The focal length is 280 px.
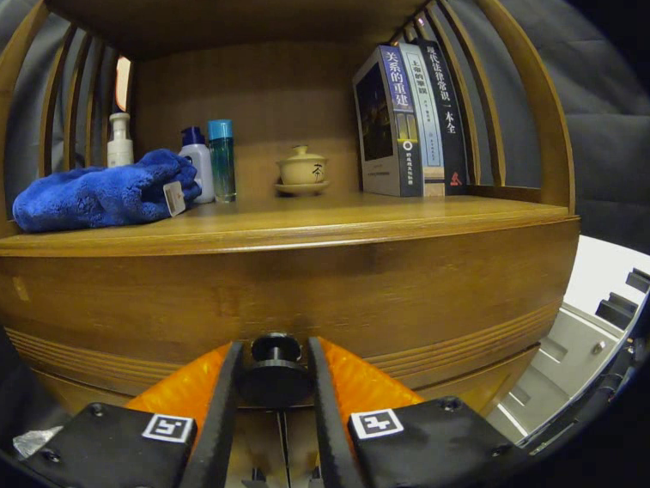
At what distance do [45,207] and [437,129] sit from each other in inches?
18.63

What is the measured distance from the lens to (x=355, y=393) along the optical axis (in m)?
0.10

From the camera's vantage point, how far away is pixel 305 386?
124 millimetres

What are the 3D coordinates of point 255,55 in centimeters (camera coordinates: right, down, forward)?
(-12.2, -44.9, 44.5)

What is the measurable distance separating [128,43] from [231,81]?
0.25 m

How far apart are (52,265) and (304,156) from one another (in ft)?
1.27

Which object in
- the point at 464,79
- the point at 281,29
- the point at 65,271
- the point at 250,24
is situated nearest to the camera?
the point at 65,271

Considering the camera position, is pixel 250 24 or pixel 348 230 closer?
pixel 348 230

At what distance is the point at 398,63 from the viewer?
0.31 meters

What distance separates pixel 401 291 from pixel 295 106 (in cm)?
48.1

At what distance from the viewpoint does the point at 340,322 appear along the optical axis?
0.17m

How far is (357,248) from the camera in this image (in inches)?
6.27

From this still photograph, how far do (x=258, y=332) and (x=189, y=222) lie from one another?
0.380 feet

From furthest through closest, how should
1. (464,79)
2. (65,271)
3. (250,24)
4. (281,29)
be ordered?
1. (281,29)
2. (250,24)
3. (464,79)
4. (65,271)

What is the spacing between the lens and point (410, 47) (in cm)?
30.5

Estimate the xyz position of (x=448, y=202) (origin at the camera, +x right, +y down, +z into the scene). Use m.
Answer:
(0.133, -0.048, 0.277)

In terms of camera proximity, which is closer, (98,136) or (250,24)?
(98,136)

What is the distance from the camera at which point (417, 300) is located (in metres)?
0.17

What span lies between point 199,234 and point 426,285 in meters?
0.14

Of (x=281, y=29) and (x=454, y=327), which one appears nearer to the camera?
(x=454, y=327)

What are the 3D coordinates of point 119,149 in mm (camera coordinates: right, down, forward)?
(-330, -181, 346)

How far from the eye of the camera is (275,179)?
52.4cm

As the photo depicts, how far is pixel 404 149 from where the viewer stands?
0.34 metres
